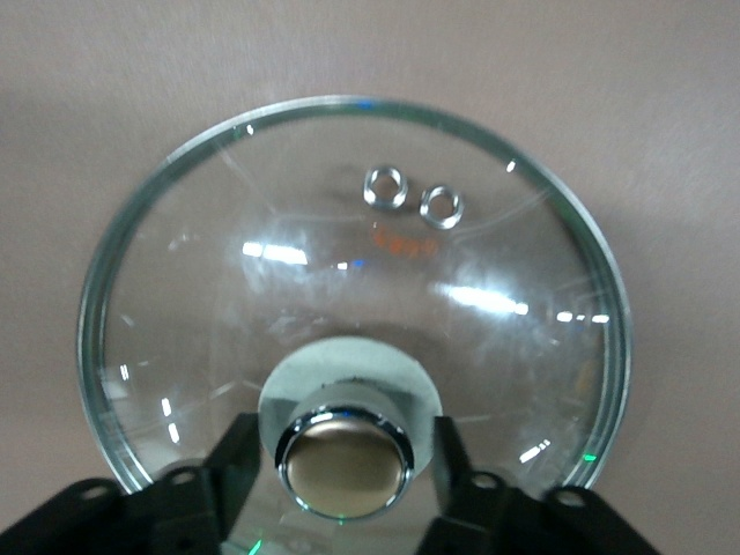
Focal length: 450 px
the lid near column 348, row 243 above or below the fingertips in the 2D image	Above.
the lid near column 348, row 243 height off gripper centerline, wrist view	3.0 inches up.
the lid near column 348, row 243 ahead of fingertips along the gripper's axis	1.3 inches.
